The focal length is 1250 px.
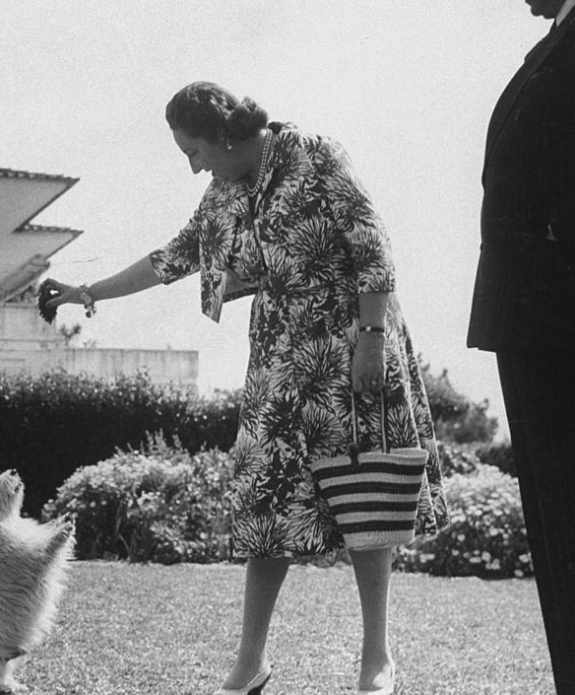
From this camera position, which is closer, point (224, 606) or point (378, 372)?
point (378, 372)

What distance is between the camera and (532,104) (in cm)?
327

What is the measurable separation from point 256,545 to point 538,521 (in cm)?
109

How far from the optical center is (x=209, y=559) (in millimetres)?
11863

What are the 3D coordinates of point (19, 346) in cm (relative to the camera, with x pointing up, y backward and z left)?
(1, -1963, 423)

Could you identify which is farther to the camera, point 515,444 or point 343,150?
point 343,150

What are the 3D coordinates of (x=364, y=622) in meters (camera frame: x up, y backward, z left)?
(-0.94, -4.26, -0.27)

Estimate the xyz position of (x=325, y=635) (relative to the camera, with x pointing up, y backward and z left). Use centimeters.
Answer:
(-142, -613, -19)

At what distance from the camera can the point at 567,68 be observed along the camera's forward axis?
3227mm

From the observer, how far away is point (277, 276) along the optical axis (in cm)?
424

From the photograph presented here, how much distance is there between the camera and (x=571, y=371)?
3.23 metres

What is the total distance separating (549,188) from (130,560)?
29.6 feet

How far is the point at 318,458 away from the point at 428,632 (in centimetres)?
266

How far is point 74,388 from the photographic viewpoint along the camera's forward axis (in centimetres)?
1668

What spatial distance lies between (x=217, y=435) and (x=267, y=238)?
12847mm

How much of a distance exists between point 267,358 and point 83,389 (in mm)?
12745

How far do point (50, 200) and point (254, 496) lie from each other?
1700 centimetres

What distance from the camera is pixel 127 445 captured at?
1670cm

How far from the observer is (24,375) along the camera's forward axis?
17.3 m

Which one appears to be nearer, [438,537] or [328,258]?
[328,258]

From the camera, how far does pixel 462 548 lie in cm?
1236

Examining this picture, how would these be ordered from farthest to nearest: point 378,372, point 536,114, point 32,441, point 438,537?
point 32,441, point 438,537, point 378,372, point 536,114

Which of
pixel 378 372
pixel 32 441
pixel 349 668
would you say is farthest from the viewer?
pixel 32 441
